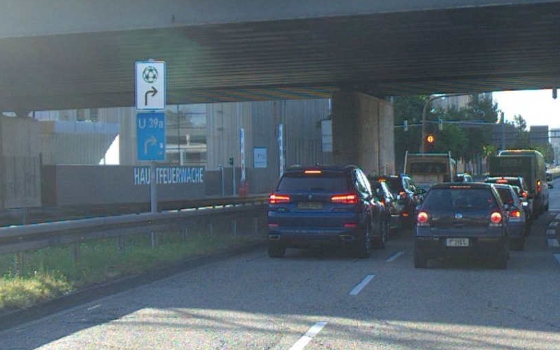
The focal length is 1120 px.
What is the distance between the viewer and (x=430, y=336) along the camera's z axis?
420 inches

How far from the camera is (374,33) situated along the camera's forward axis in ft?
96.0

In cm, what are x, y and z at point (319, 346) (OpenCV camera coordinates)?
(36, 147, 1003)

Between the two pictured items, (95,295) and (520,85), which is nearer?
(95,295)

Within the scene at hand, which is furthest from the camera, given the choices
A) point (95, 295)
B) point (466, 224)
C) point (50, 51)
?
point (50, 51)

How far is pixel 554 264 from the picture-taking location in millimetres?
19202

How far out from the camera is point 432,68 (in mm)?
39533

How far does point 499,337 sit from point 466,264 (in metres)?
8.81

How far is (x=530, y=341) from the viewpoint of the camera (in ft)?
33.8

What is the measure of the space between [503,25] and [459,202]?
10.4 metres

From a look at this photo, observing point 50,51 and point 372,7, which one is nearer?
point 372,7

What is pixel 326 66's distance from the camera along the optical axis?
37.9m

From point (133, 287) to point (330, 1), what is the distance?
39.5 ft

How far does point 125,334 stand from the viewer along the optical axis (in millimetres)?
10878

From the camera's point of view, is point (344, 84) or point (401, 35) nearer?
point (401, 35)

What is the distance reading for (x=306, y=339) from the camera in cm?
1050

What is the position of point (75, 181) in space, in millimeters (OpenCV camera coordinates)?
(-11798, 349, 66120)

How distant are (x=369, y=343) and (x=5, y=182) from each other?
1938 inches

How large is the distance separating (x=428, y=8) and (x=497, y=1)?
153cm

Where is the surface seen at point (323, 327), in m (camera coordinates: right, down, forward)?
(0.44, 1.47, 11.30)

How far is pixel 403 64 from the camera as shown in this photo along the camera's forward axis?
124 ft

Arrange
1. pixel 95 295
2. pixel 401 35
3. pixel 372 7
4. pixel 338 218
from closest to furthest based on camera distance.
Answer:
pixel 95 295 → pixel 338 218 → pixel 372 7 → pixel 401 35

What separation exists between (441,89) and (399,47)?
59.9ft
